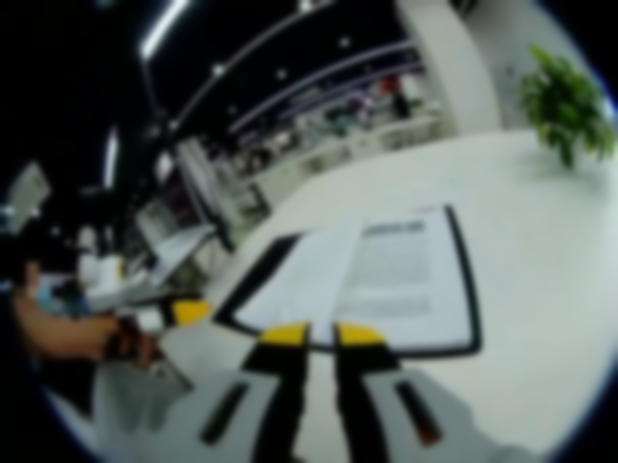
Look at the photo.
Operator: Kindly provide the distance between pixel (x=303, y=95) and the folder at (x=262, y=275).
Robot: 6519 mm.
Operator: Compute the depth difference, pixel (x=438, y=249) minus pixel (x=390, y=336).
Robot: 77 mm.
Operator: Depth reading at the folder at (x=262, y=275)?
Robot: 465 mm.
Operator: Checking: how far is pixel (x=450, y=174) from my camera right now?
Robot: 487 mm.
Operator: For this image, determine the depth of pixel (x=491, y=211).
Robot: 286 mm.
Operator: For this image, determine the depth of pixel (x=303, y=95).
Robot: 5193 mm.
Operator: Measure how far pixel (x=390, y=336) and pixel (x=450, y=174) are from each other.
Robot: 516 mm.
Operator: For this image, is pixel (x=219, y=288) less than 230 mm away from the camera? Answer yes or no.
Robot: No.
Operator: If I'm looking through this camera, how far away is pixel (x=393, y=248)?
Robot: 328 mm.
